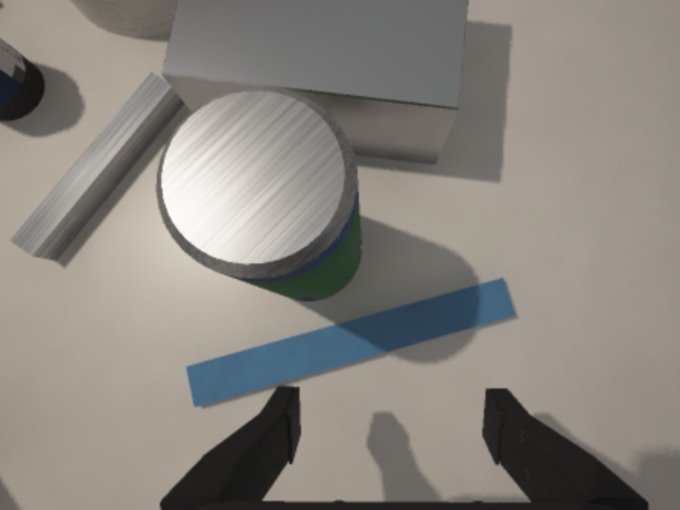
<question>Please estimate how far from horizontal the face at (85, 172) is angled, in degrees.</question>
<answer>0</answer>
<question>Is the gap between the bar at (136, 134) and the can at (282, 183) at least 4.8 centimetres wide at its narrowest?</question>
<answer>yep</answer>
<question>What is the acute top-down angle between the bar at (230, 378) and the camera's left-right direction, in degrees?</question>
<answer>15</answer>
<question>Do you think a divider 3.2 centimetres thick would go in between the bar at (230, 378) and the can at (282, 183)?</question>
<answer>nope</answer>
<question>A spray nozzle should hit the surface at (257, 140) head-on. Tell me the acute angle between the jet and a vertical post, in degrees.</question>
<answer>0</answer>
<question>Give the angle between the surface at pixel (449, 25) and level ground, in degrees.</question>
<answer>0</answer>
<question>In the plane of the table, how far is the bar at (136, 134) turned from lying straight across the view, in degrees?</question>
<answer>55</answer>
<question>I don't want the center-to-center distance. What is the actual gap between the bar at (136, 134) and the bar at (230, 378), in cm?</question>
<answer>10.9</answer>
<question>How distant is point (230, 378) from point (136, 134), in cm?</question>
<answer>16.1</answer>
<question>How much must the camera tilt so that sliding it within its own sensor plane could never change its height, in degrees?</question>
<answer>11</answer>
